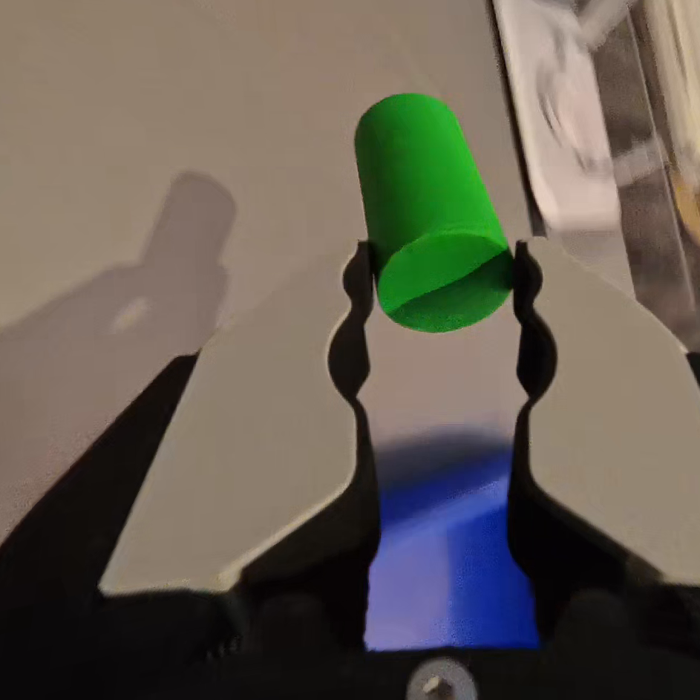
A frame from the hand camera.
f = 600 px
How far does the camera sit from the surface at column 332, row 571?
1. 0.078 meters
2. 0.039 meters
1
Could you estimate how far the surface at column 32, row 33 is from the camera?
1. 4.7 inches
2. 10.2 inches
2
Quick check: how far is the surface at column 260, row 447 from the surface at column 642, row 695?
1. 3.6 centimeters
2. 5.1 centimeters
2
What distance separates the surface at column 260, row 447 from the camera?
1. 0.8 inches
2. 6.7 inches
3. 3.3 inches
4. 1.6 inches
3
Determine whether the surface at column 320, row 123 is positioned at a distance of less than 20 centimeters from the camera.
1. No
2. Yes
1
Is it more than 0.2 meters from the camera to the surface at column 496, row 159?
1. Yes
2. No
1
